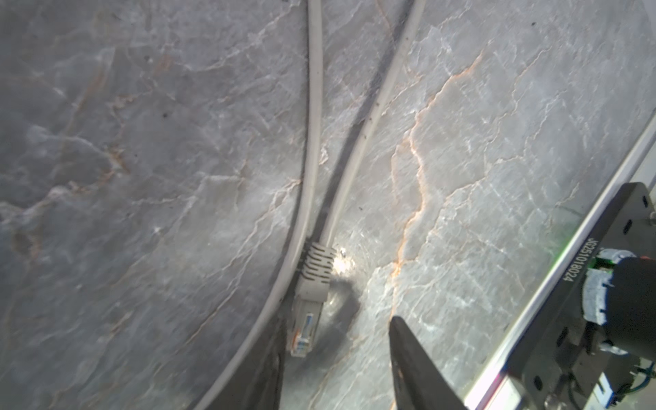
[request] the connector, width
Report lengths in mm. Leave out the unit.
[reply] 13
[request] Need depth of the connector from the camera. Report lengths in mm. Leave out the unit.
[reply] 101
